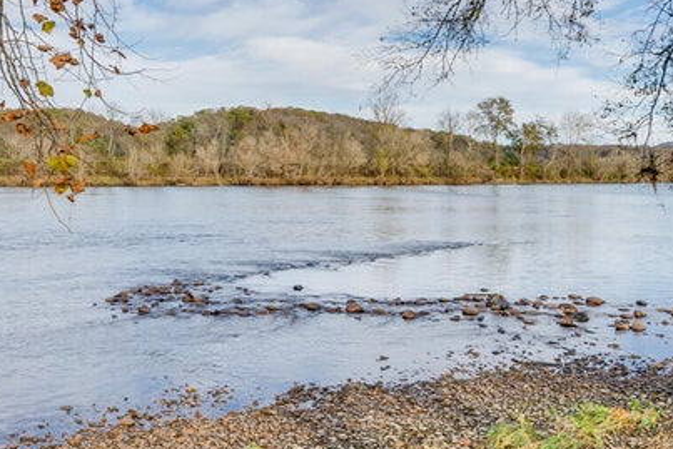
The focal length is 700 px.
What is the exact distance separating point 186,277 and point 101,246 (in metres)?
8.33

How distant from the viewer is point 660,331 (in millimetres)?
13419

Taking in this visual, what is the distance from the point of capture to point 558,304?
15978 mm

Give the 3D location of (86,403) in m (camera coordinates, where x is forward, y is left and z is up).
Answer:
(9.22, 3.35, -2.35)

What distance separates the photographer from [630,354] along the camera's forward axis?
11648mm

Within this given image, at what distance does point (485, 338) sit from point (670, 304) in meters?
5.89

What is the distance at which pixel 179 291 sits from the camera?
17119 mm

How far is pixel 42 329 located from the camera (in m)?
13.3

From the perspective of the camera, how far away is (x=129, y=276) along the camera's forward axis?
1937 centimetres

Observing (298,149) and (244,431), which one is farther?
(298,149)

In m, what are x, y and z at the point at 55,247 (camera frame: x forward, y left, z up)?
(25.40, 10.44, -0.83)

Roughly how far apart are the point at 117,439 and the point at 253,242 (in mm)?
19588

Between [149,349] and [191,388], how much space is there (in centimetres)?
241

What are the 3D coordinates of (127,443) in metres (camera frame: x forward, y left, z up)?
(7.51, 2.27, -2.33)

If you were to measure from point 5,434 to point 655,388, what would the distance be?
8.05 metres

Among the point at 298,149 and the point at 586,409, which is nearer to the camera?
the point at 586,409

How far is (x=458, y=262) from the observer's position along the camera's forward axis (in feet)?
74.2

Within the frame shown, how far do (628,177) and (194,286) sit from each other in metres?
13.8

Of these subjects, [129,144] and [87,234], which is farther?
[129,144]

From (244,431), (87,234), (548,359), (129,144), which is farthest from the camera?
(129,144)

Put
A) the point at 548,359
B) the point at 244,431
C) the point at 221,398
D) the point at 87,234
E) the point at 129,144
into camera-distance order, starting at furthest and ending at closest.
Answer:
the point at 129,144, the point at 87,234, the point at 548,359, the point at 221,398, the point at 244,431

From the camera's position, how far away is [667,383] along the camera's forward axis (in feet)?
31.3

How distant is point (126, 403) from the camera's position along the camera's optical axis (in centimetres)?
923
